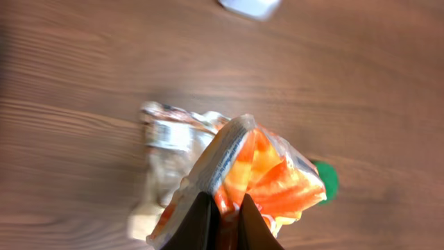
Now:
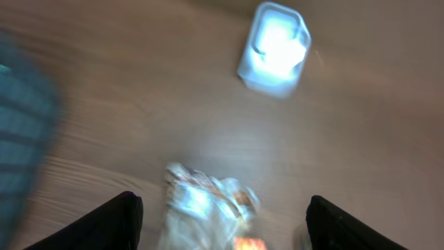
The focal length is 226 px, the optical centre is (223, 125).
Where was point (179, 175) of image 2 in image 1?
[157, 114]
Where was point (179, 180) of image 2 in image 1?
[157, 119]
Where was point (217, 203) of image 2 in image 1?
[201, 138]
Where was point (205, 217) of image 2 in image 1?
[189, 152]
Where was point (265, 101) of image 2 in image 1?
[245, 26]
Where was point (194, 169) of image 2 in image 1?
[173, 106]
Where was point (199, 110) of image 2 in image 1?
[171, 40]
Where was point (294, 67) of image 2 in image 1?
out of view
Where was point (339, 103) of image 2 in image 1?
[324, 26]
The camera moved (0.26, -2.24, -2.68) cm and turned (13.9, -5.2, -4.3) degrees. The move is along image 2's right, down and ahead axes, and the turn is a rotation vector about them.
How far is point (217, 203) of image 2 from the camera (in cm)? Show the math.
In image 1: (201, 138)
Lens distortion: small
With the camera's turn undone = (201, 138) rotated by (-13.9, 5.2, 4.3) degrees = (218, 194)
Disparity in y = 194 - 203 = -9 px, too small to triangulate
Depth by eye ≈ 34.9 cm
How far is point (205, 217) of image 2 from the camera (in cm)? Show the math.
In image 1: (189, 152)
Lens distortion: small
With the camera's turn undone = (189, 152) rotated by (-13.9, 5.2, 4.3) degrees = (204, 208)
Disparity in y = 208 - 217 = -9 px, too small to triangulate
Depth by eye ≈ 34.4 cm
